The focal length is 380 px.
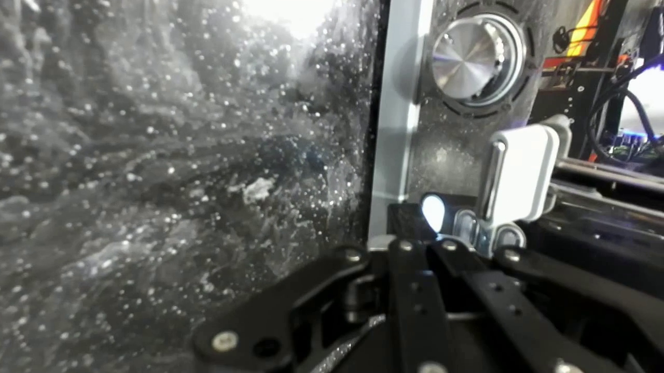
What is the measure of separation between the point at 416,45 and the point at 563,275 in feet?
0.32

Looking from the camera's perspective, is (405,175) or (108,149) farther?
(405,175)

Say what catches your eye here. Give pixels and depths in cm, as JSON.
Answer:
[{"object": "pale lever", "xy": [525, 173], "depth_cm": 11.5}, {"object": "white light", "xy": [433, 213], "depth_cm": 16.2}, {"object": "dark worktop", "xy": [155, 181], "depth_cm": 13.2}, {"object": "round knob", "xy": [462, 60], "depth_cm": 12.8}]

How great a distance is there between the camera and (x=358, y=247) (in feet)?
0.40

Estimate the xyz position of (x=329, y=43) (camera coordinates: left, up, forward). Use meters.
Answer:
(0.002, 0.059, 0.156)

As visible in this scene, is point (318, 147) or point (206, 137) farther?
point (318, 147)

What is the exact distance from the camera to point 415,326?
3.22 inches

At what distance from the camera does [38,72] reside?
0.10 metres

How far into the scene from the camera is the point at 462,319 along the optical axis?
9.5 cm

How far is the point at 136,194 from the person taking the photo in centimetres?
12.9

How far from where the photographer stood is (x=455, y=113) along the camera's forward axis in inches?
5.67

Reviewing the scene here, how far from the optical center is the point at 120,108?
0.12 metres

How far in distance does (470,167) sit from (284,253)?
9.1cm

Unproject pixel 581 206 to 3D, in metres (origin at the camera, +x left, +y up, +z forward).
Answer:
(-0.079, -0.006, 0.121)

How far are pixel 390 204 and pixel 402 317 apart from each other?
0.274 feet

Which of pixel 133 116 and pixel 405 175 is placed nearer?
pixel 133 116

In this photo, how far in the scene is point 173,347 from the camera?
0.16 metres

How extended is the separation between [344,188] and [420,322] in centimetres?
10.9
